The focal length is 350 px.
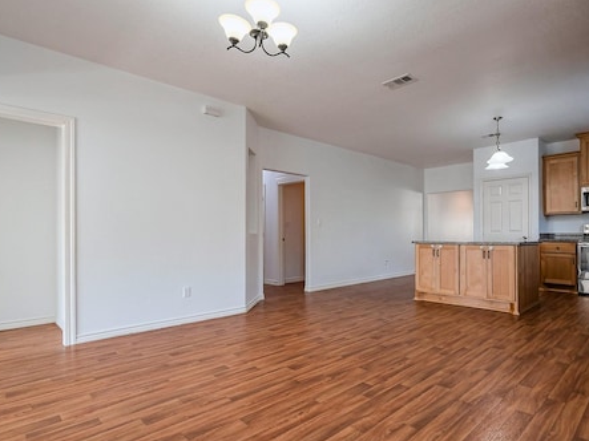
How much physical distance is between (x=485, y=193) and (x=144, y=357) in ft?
21.9

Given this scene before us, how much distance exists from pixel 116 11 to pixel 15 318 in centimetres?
384

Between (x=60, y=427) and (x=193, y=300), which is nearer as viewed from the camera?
(x=60, y=427)

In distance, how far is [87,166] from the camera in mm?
3953

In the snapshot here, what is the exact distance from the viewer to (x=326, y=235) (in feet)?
22.9

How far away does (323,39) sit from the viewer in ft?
10.0

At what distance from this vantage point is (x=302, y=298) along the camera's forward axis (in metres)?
6.03

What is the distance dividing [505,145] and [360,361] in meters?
5.79

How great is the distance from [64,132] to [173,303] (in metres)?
2.17

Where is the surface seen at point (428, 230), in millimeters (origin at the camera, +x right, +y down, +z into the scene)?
(3734, 264, 9320)

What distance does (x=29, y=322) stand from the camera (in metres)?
4.85

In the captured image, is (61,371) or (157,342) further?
(157,342)

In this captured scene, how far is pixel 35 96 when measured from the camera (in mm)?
3655

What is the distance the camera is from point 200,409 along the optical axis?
2.42 meters

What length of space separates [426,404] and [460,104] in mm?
3795

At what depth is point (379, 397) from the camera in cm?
239

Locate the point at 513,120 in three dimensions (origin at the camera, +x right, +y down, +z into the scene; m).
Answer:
(3.46, -1.58, 5.04)

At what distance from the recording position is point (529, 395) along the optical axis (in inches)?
89.3

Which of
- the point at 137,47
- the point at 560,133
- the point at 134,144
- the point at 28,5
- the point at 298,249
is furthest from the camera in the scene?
the point at 298,249

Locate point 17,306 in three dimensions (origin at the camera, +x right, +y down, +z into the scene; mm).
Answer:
(-3228, 993, 4788)

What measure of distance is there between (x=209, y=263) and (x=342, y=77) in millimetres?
2840

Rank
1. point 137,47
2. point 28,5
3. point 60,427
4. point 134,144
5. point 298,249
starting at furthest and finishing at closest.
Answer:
point 298,249, point 134,144, point 137,47, point 28,5, point 60,427

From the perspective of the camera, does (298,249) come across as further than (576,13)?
Yes
